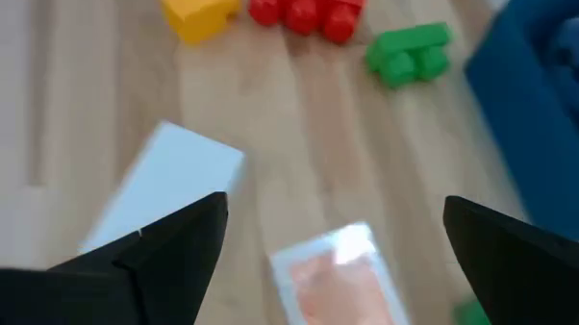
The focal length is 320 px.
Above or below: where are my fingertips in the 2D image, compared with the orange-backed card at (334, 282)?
Above

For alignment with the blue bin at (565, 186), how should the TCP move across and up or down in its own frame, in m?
Right 0.159 m, down 0.038 m

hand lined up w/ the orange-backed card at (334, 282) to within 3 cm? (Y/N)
N

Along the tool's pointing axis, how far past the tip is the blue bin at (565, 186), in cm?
About 9.2 cm

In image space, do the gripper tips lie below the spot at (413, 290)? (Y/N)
N

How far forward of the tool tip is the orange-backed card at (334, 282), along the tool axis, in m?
About 0.055 m

